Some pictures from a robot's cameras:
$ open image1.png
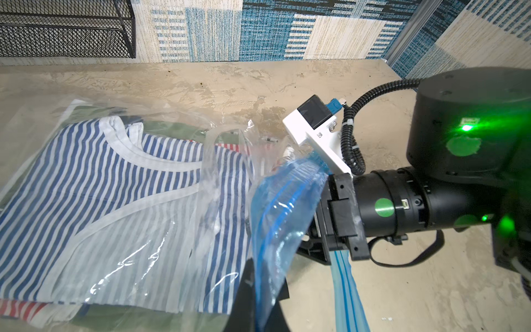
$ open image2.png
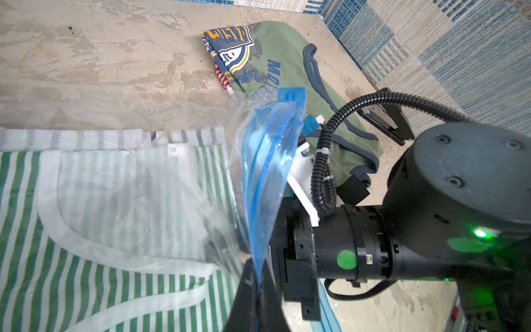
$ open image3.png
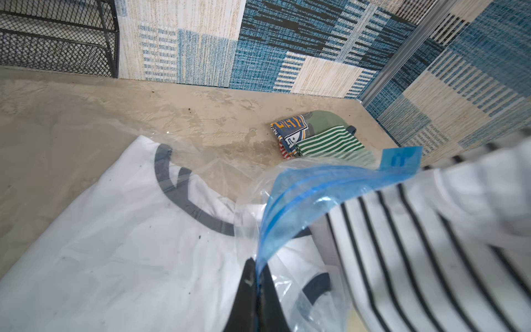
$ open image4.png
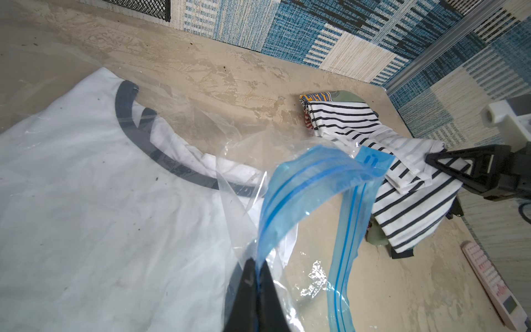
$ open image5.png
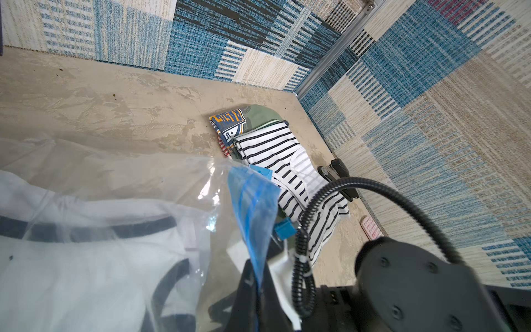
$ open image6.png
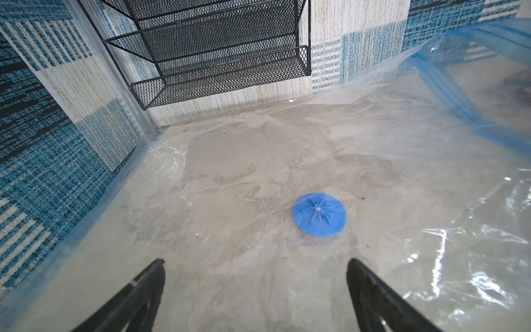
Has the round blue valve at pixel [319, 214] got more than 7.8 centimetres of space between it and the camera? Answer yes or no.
yes
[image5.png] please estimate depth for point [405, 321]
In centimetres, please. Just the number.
11.1
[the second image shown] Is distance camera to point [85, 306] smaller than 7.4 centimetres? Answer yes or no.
no
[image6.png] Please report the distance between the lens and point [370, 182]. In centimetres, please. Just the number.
21.6
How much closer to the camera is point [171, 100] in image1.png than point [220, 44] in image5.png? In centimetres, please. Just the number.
9.9
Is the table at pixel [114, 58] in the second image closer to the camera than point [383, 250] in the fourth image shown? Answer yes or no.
yes
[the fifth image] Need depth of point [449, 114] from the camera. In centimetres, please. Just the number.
50.1
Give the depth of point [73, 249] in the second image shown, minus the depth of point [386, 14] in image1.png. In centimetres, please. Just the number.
-38.1
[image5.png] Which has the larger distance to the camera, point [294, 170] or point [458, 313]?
point [294, 170]
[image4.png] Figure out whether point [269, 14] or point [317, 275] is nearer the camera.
point [317, 275]
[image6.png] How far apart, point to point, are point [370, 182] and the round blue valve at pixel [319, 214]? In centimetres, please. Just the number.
7.9
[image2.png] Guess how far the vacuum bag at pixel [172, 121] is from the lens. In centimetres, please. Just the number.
25.6
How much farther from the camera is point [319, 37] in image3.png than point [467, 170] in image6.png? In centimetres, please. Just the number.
28.8
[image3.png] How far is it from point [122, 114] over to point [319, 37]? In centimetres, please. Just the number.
49.3
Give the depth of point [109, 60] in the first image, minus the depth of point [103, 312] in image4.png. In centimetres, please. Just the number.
22.7
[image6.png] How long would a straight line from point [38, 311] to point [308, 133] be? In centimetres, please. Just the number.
38.8
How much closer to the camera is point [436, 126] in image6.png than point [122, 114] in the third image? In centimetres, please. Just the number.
6.0
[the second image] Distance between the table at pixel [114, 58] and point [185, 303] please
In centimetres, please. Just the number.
30.8
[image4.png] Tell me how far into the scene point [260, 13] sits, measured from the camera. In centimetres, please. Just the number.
41.8
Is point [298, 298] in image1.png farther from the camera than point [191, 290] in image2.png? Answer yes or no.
yes
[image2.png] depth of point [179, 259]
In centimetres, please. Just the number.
18.0
